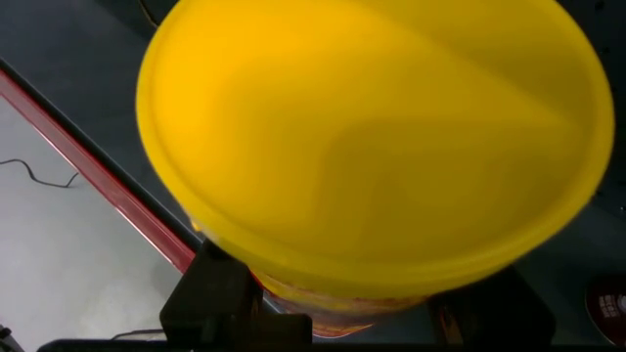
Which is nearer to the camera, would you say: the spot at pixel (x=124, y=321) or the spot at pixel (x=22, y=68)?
The spot at pixel (x=22, y=68).
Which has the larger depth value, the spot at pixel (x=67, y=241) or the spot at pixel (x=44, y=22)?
The spot at pixel (x=67, y=241).
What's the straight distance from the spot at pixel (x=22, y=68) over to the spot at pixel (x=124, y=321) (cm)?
Approx. 97.1cm.
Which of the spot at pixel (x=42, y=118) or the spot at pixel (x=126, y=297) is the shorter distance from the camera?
The spot at pixel (x=42, y=118).
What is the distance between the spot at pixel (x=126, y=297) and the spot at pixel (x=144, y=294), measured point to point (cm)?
Approx. 6.1cm.
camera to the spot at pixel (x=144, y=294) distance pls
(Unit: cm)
Approx. 109.3cm.
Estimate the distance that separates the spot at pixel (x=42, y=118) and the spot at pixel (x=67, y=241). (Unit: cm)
Approx. 108.1cm.
